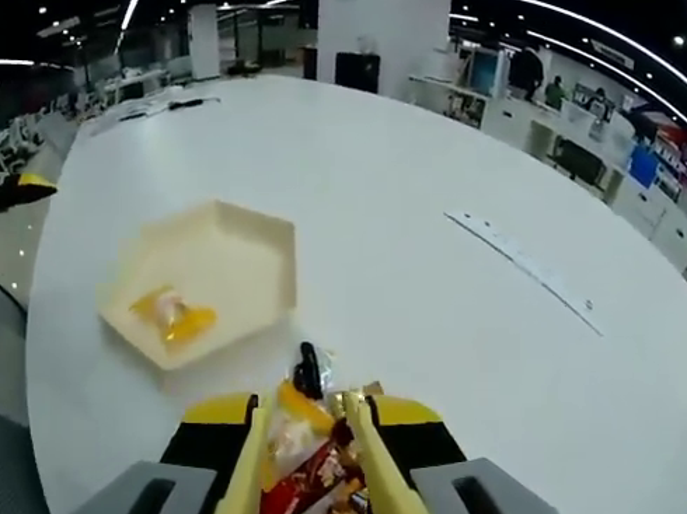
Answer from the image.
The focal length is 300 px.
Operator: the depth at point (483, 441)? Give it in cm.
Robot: 18.2
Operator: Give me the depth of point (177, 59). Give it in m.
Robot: 4.016
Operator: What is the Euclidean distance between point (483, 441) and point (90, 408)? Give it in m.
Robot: 0.327
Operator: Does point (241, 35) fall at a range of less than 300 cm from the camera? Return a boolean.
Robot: False
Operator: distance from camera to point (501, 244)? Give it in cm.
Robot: 38.2
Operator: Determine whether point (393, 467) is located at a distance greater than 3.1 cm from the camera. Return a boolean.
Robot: True
